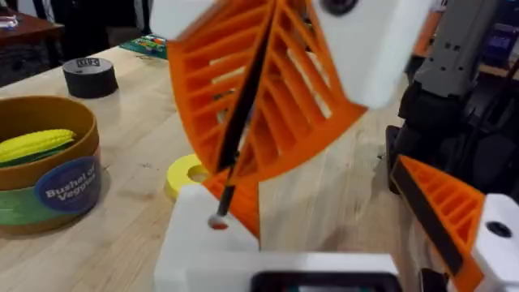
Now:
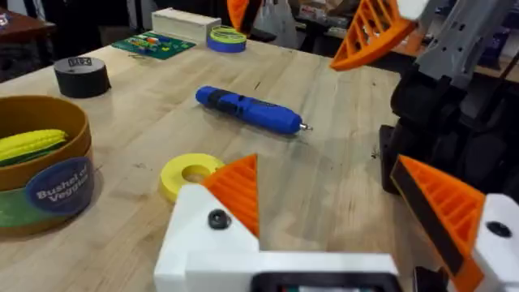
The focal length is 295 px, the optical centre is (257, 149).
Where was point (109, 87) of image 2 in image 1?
[117, 87]
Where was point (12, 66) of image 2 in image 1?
[22, 66]
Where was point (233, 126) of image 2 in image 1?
hidden
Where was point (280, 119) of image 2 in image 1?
hidden
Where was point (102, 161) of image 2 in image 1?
[109, 160]
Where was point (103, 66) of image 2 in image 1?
[111, 67]
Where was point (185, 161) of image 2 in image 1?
[191, 161]
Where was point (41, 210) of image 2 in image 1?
[50, 208]
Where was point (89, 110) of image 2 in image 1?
[97, 110]
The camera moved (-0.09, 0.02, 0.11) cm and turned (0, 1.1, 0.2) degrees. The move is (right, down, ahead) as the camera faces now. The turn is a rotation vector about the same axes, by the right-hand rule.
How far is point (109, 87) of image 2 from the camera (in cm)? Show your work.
In image 1: (117, 87)
Lens distortion: small
Without the rotation = (117, 87) rotated by (0, -1.1, -0.2) degrees = (110, 87)
Disparity in x = 110 - 109 = 1 px, too small to triangulate
Depth by eye ≈ 59.1 cm
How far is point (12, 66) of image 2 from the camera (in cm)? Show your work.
In image 1: (22, 66)
Lens distortion: small
Without the rotation = (22, 66) rotated by (0, -1.1, -0.2) degrees = (12, 66)
Disparity in x = 12 - 12 = 0 px, too small to triangulate
Depth by eye ≈ 258.8 cm
